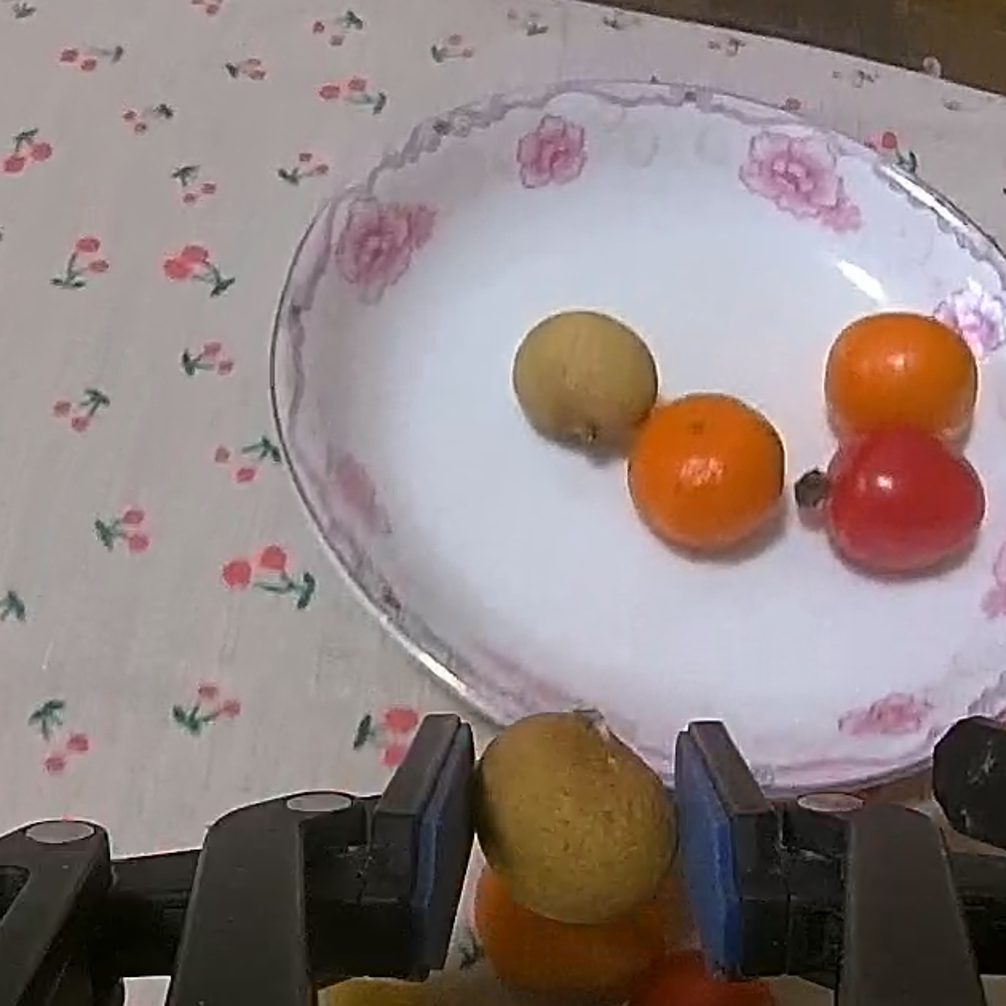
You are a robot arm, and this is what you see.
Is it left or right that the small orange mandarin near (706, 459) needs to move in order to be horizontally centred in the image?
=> Left.
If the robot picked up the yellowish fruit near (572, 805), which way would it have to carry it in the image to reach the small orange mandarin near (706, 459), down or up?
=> Up.
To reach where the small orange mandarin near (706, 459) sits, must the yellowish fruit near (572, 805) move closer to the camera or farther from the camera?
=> Farther.
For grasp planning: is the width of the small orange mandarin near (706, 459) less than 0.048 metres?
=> Yes.
